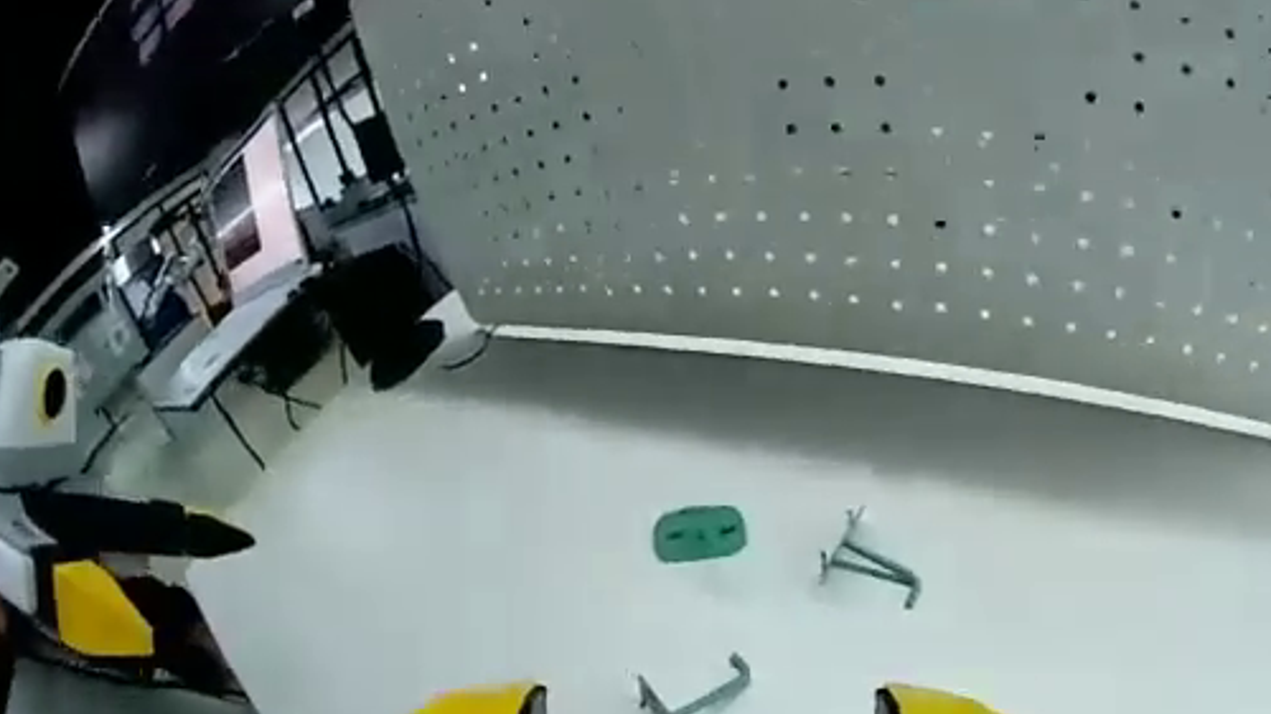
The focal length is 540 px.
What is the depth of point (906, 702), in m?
0.09
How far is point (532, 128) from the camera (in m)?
0.31
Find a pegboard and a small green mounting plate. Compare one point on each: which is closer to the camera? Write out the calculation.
Pegboard: pixel (1015, 92), depth ~ 17.7 cm
Small green mounting plate: pixel (705, 532), depth ~ 25.2 cm
Comparison: 17.7 < 25.2
Closer: pegboard
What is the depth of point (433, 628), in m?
0.25
